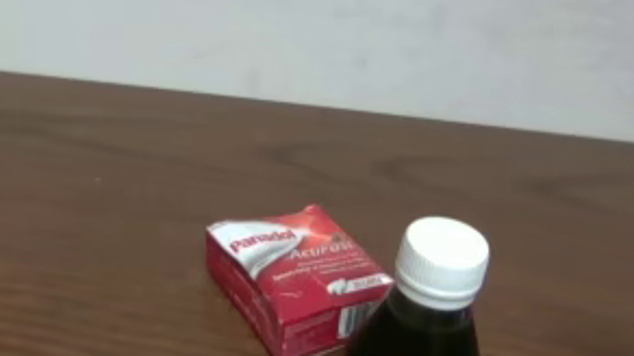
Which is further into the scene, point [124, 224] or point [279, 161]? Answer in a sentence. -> Of point [124, 224] and point [279, 161], the one with the larger depth is point [279, 161].
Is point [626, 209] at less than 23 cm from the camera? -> No
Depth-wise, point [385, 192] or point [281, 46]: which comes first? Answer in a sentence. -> Of the two, point [385, 192] and point [281, 46], the one nearest the camera is point [385, 192].
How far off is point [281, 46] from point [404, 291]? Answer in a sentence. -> A string stretched from point [404, 291] to point [281, 46] would measure 37.8 cm.
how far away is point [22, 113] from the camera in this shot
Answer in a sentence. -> The estimated depth of point [22, 113] from the camera is 54.5 cm.
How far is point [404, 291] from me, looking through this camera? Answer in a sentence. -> The camera is separated from point [404, 291] by 25.4 cm.
